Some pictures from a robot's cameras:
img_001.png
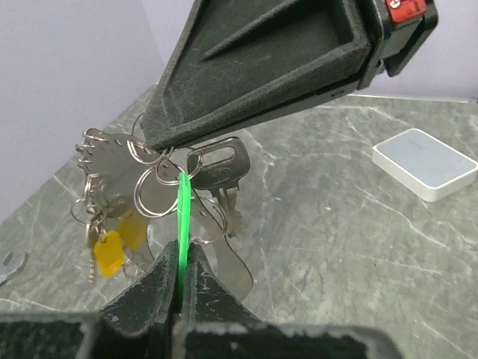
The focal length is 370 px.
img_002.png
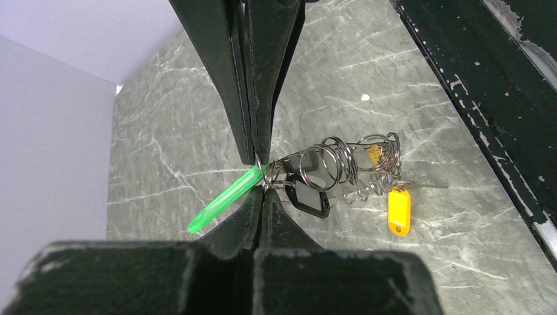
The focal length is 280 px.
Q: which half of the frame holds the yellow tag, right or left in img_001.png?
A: left
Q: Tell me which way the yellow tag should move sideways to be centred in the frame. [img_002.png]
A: left
